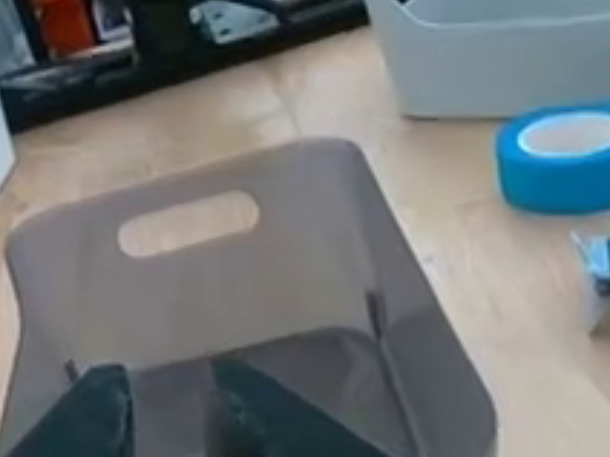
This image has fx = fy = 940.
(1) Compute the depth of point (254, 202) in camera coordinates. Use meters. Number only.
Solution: 0.379
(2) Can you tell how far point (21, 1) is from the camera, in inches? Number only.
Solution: 110.5
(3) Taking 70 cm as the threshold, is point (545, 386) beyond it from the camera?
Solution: no
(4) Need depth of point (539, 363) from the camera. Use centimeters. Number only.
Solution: 35.8
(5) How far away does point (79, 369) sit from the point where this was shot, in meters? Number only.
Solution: 0.377
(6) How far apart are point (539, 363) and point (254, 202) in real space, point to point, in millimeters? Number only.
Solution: 118
